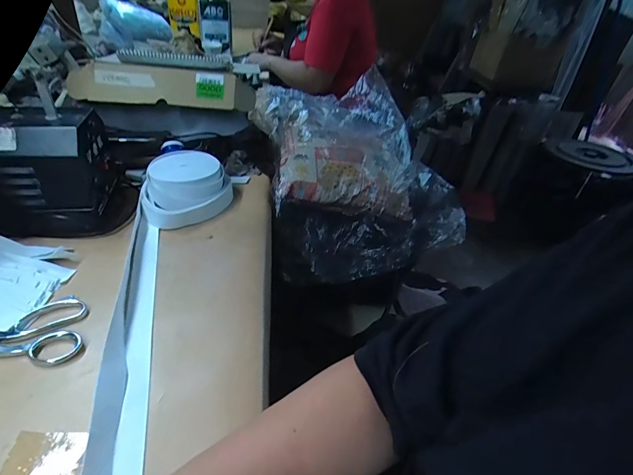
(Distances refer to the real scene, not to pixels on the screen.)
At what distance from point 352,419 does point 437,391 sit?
0.07 m

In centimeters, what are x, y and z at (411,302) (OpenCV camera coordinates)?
(29.5, 20.4, 114.6)

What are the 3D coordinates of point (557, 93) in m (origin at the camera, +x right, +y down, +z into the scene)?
(1.364, -0.812, 2.168)

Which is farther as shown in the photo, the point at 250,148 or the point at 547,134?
the point at 547,134

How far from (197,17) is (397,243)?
1.59 m

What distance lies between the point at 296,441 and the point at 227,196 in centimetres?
46.2

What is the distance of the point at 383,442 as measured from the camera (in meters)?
0.26

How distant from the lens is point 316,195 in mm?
700

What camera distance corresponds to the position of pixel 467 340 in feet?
0.73

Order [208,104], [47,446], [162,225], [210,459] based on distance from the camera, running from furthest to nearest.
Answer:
[208,104], [162,225], [47,446], [210,459]

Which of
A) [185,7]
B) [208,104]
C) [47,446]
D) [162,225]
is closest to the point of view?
[47,446]

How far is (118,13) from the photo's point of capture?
89.7 cm

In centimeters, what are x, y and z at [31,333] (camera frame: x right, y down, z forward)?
(-32.2, 10.9, 38.7)

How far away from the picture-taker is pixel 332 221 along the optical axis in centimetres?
73.6

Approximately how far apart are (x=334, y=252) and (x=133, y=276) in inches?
15.71

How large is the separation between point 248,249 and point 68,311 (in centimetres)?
24.8

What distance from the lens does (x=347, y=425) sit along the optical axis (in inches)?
10.16

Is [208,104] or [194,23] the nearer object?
[208,104]

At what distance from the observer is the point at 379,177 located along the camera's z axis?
73.7cm

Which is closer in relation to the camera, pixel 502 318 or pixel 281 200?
pixel 502 318

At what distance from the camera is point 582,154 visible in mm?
1974

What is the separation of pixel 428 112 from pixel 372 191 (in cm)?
170.3

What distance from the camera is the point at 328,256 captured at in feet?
2.49
